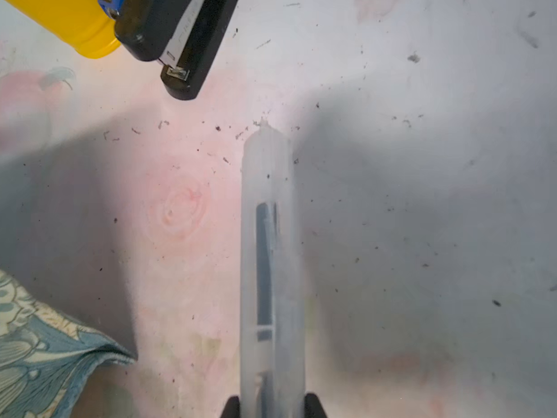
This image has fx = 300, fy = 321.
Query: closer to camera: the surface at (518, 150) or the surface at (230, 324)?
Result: The surface at (518, 150)
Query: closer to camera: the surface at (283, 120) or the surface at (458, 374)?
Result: The surface at (458, 374)
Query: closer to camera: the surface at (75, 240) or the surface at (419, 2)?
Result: The surface at (419, 2)
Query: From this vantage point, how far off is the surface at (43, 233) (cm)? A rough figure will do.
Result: 23 centimetres
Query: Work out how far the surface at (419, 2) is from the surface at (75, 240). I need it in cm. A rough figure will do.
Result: 25 centimetres
